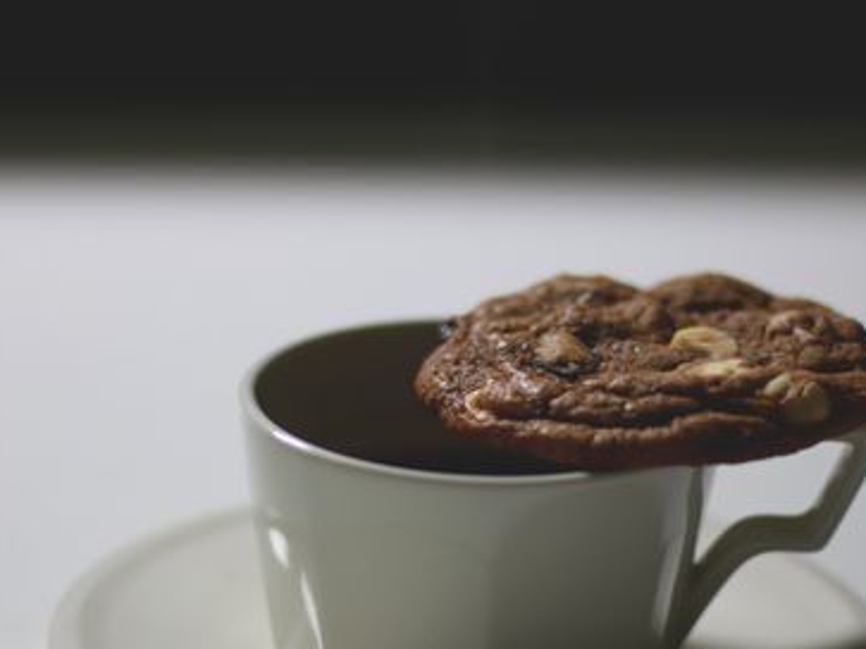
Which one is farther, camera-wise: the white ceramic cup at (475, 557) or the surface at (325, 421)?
surface at (325, 421)
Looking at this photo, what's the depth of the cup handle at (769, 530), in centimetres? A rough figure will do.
43
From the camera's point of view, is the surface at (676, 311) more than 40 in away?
No.
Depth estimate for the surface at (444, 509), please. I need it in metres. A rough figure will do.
0.38
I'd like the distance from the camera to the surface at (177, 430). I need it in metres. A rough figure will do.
0.60
